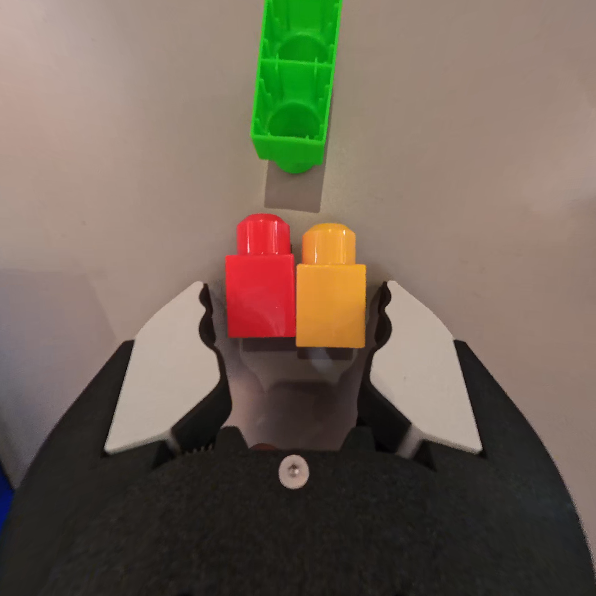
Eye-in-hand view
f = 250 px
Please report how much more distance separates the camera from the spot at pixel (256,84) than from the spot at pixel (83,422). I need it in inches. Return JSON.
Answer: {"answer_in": 1.6}
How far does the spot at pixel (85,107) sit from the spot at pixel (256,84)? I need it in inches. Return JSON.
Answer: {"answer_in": 4.6}
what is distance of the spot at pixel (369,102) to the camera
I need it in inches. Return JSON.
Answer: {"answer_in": 5.5}
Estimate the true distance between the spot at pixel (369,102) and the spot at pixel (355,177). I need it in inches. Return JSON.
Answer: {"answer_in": 1.6}
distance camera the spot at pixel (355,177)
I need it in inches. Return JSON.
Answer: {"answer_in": 5.6}
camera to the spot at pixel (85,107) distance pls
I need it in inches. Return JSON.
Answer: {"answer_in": 5.7}
